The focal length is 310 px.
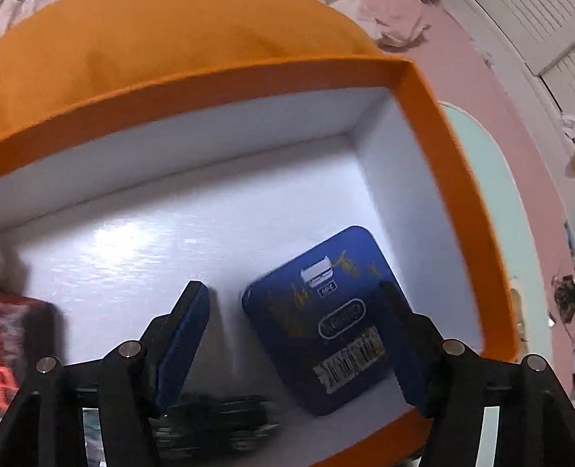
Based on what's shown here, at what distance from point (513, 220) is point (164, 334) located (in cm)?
27.3

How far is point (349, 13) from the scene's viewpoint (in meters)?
0.44

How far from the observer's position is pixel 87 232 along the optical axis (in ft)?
0.39

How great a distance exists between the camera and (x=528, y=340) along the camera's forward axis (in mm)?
198

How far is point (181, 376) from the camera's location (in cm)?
8.3

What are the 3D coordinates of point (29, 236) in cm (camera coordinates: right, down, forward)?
(-12.4, 0.5, 10.8)

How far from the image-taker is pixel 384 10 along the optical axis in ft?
1.60

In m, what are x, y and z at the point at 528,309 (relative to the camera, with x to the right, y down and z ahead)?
(0.213, 0.073, 0.204)

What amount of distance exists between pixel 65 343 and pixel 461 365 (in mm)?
152

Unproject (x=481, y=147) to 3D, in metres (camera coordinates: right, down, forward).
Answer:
(0.167, -0.070, 0.218)

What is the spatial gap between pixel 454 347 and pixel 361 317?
5.9cm

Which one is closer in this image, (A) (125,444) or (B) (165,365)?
(A) (125,444)

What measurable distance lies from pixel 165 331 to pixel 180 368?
0.041 feet

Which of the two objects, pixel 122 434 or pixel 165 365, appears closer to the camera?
pixel 122 434

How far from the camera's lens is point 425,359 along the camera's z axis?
0.231ft

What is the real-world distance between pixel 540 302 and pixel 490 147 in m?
0.15

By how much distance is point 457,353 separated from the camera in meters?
0.07

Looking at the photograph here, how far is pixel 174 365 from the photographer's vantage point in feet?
0.26

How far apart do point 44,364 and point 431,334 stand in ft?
0.37

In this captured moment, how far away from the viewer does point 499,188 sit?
0.22 m
